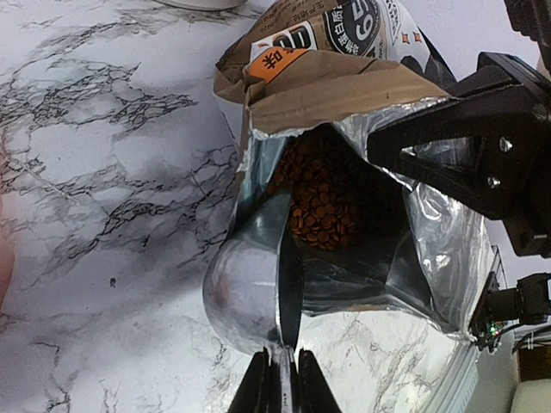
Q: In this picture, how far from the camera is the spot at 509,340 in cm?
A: 52.5 centimeters
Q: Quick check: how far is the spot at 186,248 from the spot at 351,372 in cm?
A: 17.4 centimeters
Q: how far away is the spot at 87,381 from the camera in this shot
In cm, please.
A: 11.7 centimeters
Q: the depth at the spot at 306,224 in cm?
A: 22.5 centimeters
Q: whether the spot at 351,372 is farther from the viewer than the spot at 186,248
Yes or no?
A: Yes
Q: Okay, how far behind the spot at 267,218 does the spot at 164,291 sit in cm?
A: 4.5 centimeters
